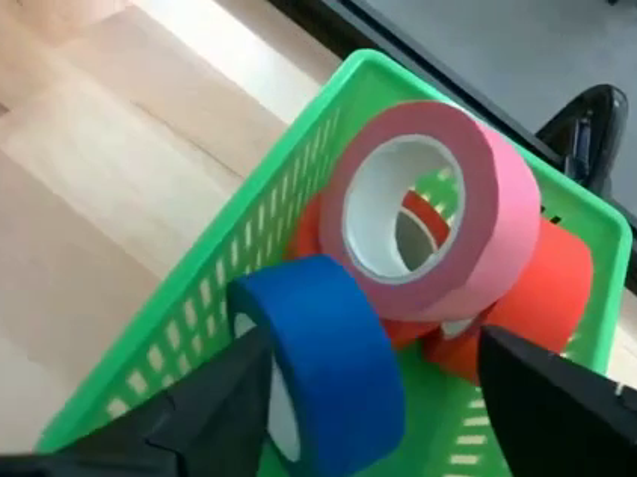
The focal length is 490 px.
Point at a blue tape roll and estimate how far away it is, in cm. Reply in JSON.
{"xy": [337, 402], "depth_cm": 10.7}
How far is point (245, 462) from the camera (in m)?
0.086
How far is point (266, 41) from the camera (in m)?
0.229
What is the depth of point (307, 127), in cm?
14.0
